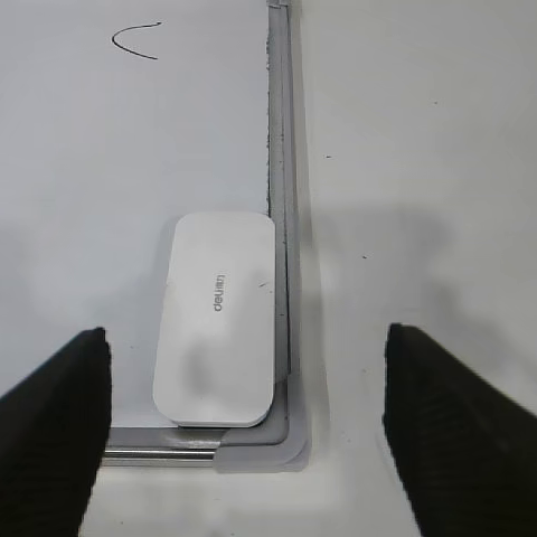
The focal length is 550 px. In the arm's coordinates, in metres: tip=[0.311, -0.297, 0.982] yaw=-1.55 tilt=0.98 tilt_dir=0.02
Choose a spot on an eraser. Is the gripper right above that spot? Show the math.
Eraser: at (220, 320)
Spot straight below the gripper: (244, 493)
Error right in the image: about -0.011 m
Error up in the image: about 0.078 m
Image right, in the arm's axes = (cos(yaw), sin(yaw)) = (cos(-1.55), sin(-1.55)) = (0.021, -1.000)
Image up, in the arm's axes = (-sin(yaw), cos(yaw)) = (1.000, 0.021)
Move = error right * image right + error up * image up = -0.011 * (0.021, -1.000) + 0.078 * (1.000, 0.021) = (0.078, 0.013) m
Goal = tip + move = (0.311, -0.297) + (0.078, 0.013) = (0.389, -0.284) m
Length of the move = sqrt(0.078^2 + 0.013^2) = 0.079 m
Lined up (within 0.02 m)? 0.079 >= 0.02, so no
